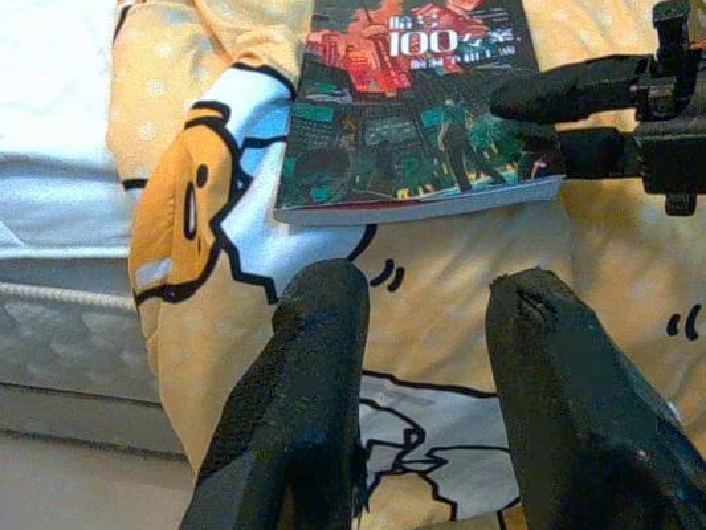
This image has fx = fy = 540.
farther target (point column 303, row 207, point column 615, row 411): Point column 303, row 207
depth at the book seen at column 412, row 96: 29.9 centimetres
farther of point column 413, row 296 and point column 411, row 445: Point column 411, row 445
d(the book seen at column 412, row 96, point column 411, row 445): 23.9 centimetres
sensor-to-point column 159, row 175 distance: 31.3 centimetres
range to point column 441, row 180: 25.8 centimetres
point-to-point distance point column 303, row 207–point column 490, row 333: 18.0 centimetres
